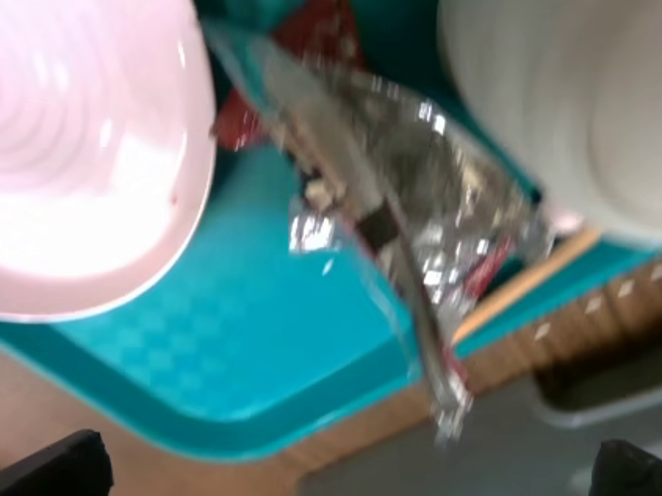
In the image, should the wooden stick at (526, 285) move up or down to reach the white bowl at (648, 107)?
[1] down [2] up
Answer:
2
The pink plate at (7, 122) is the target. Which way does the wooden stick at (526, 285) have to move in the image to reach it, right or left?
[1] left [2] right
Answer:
1
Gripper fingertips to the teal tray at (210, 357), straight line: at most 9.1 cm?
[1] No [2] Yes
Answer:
1
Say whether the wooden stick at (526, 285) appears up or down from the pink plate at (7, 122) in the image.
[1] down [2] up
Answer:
1
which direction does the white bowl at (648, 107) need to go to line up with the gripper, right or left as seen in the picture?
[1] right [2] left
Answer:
2
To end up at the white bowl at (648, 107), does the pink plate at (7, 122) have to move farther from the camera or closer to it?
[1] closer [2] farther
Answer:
1
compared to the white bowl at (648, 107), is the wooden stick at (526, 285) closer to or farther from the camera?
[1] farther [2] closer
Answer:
1
